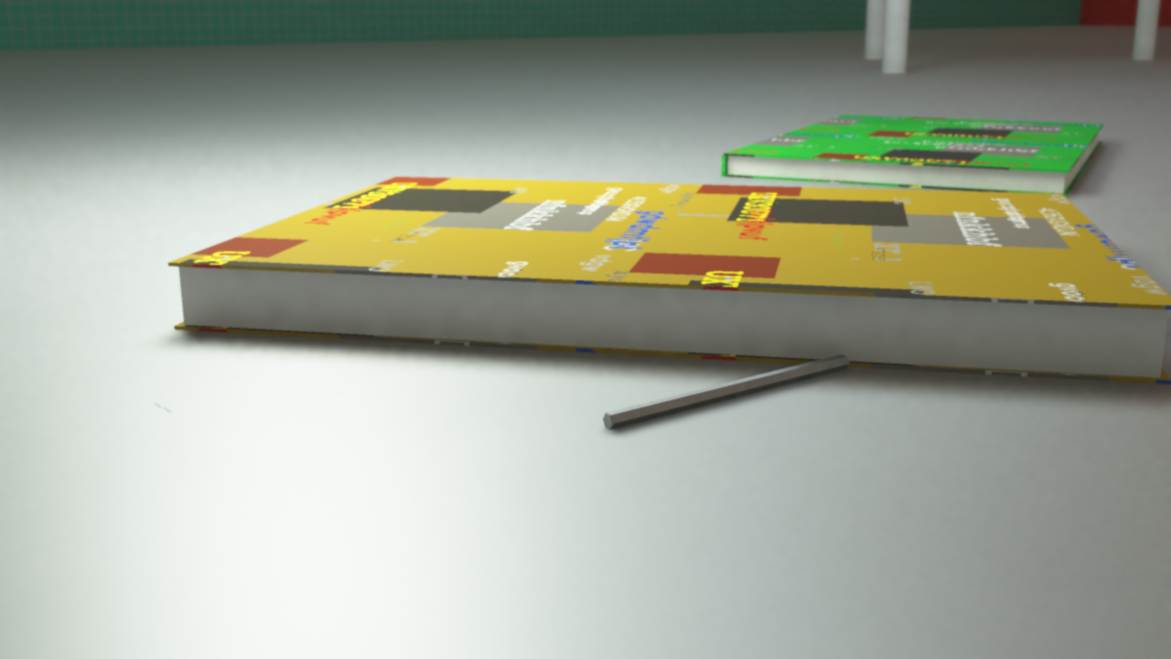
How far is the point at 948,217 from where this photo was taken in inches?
14.71

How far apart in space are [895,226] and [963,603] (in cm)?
20.3

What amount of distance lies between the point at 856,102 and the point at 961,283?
2.575ft

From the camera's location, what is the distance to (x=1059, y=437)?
0.236m

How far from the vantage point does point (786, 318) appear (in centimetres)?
28.4

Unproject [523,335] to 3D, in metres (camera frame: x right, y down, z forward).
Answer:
(-0.015, 0.001, 0.299)

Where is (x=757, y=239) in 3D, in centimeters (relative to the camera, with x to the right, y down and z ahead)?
(4.8, -2.5, 34.0)

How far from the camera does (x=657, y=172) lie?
61.0 centimetres

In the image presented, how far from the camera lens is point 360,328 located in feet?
1.011

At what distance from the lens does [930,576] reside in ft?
0.589

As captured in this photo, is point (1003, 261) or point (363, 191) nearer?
point (1003, 261)

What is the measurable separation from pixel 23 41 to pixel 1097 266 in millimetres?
2451

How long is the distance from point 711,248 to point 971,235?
0.077 meters

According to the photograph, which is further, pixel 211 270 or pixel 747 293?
pixel 211 270

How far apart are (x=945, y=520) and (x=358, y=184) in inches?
16.61

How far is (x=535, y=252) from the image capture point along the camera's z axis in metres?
0.324

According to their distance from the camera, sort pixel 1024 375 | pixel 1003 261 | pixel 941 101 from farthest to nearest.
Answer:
pixel 941 101 → pixel 1003 261 → pixel 1024 375

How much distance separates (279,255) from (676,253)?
104mm

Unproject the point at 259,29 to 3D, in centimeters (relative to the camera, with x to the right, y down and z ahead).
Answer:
(-70.1, -64.4, 262.5)

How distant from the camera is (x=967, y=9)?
396.1 cm

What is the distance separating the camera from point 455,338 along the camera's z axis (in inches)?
11.94

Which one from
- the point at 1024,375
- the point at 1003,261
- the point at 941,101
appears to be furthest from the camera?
the point at 941,101
